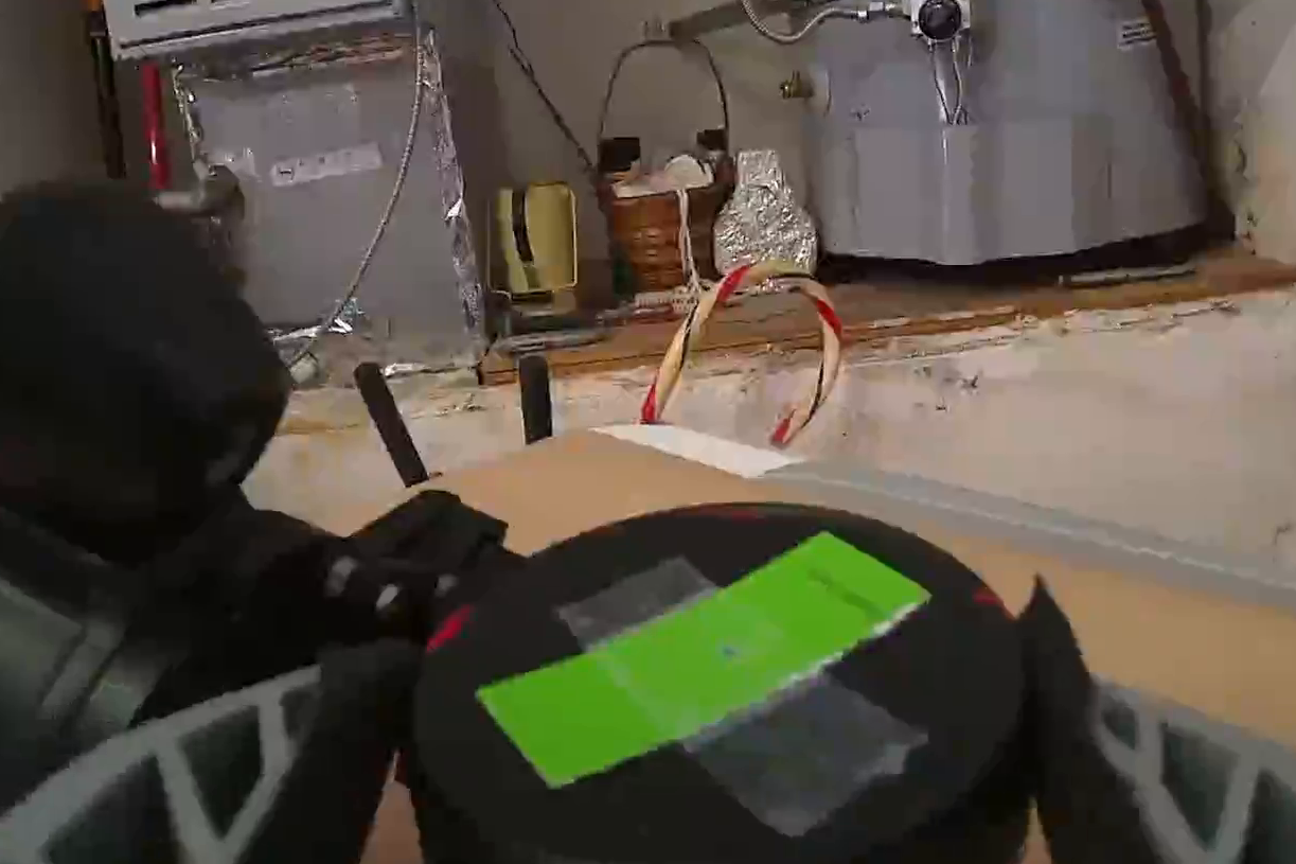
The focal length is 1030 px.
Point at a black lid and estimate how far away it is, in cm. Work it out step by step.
Position in the image: (724, 689)
Endpoints: (407, 768), (1021, 733)
Apparent size = √((1021 − 407)² + (768 − 733)²) = 615 px
Real size ≈ 5.9 cm
Depth = focal length × real size / apparent size = 1030 × 5.9 / 615 = 9.9 cm
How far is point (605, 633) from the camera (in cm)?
11.2
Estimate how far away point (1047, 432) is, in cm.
132.3
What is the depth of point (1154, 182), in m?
1.423
